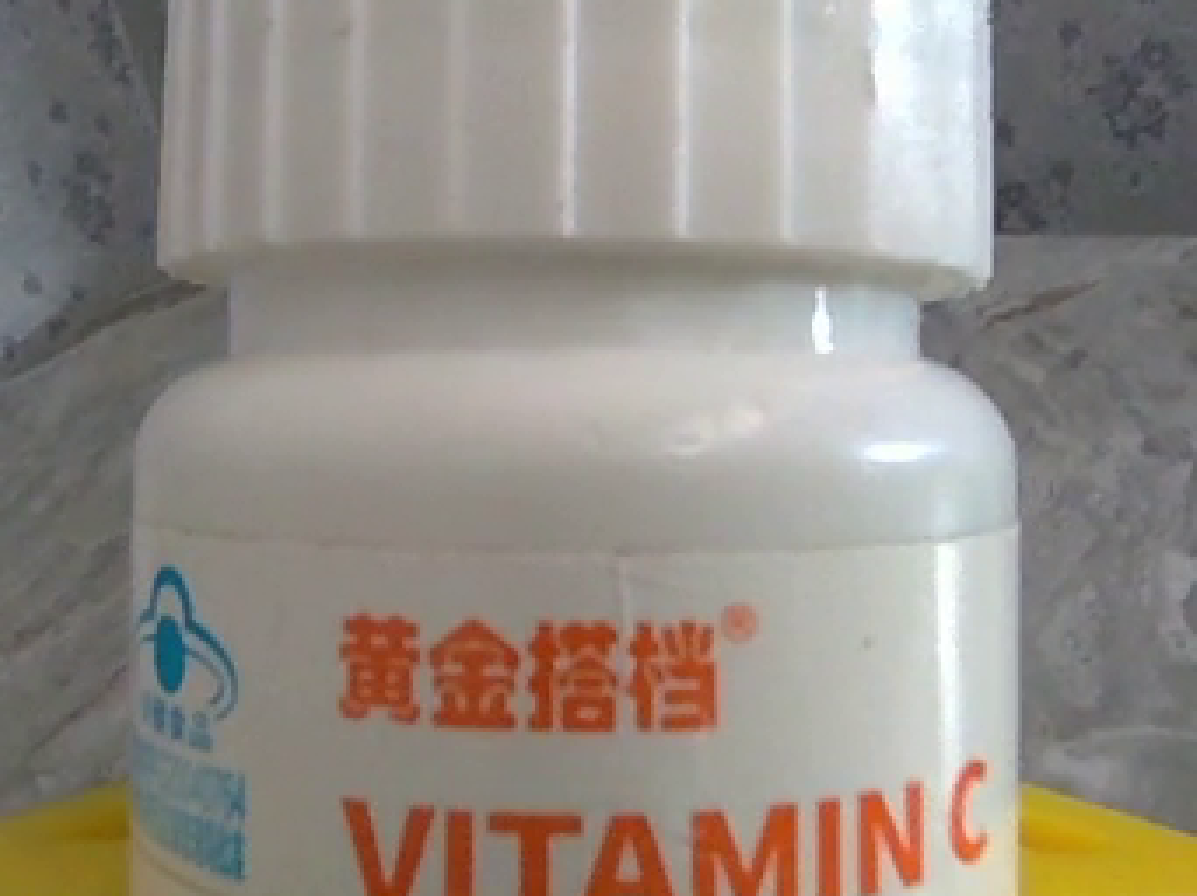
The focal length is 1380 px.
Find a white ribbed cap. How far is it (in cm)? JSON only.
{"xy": [526, 47], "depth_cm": 5.1}
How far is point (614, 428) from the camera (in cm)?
5.0
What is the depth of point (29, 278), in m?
0.665
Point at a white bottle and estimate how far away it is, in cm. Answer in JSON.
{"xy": [575, 519], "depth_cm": 4.9}
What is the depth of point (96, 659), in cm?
43.5
